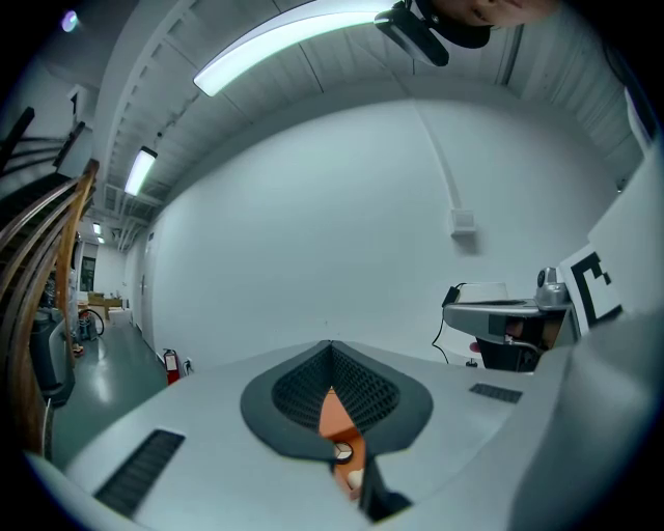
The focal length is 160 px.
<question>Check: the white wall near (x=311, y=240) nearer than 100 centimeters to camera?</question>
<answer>Yes</answer>
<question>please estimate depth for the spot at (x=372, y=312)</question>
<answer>~54.0 centimeters</answer>
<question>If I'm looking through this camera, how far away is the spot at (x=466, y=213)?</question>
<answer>~43.9 centimeters</answer>
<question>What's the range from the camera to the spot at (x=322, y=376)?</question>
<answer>~8.9 centimeters</answer>
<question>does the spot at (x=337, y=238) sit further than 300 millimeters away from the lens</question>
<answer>Yes</answer>
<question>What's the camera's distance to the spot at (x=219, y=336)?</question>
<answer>~78.2 centimeters</answer>
